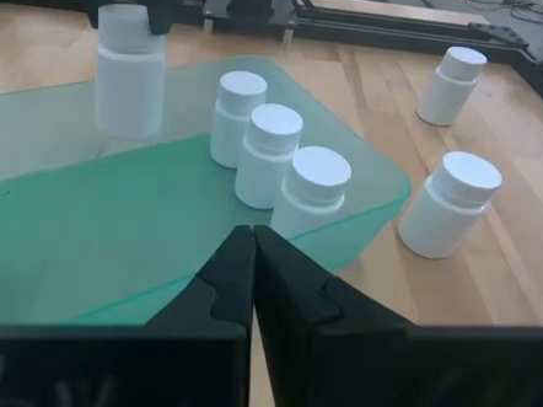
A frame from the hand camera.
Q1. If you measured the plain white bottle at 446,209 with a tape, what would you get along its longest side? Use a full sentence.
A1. Along its longest axis, the plain white bottle at 446,209 measures 3.0 inches.

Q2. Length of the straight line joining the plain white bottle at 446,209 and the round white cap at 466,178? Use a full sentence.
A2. The plain white bottle at 446,209 and the round white cap at 466,178 sit about 0.9 inches from each other.

